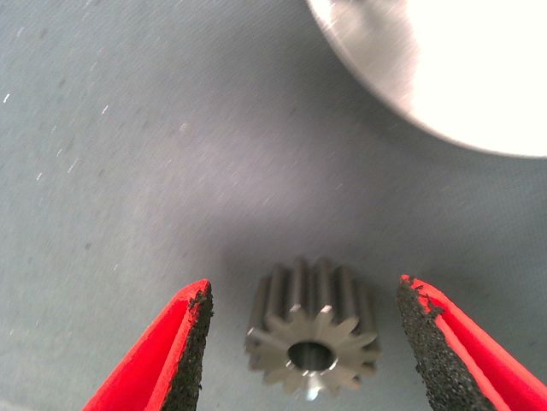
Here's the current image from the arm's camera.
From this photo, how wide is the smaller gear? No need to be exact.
0.04 m
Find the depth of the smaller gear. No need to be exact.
0.10 m
